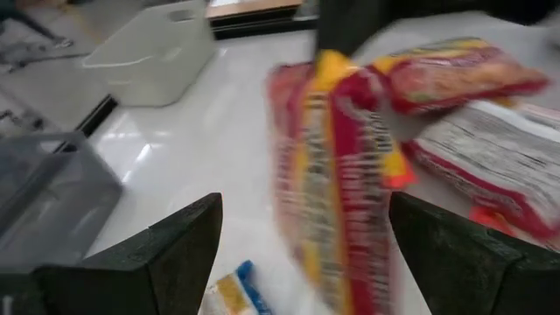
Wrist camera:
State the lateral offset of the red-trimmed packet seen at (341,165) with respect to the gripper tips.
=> right 0.5 in
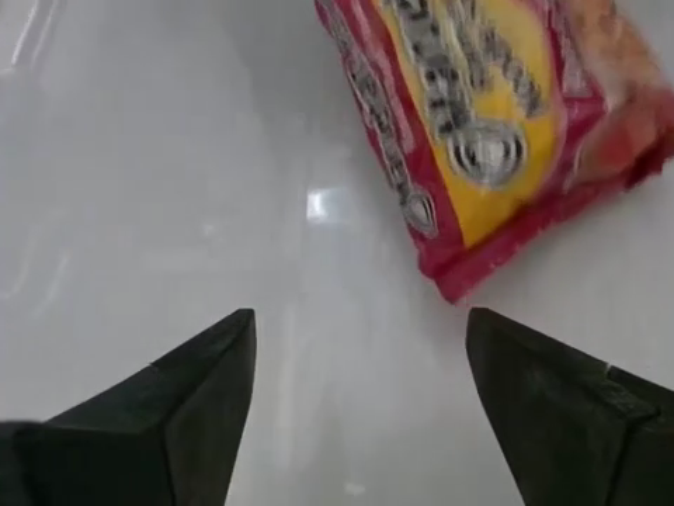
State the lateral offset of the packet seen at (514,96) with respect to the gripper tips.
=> right 1.9 in
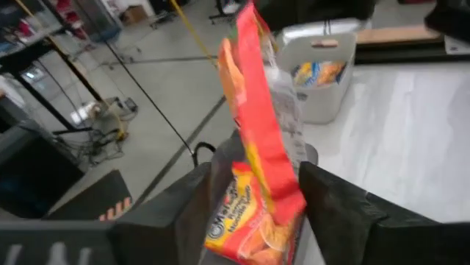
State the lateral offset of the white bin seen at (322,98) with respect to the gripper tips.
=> right 4.9 in
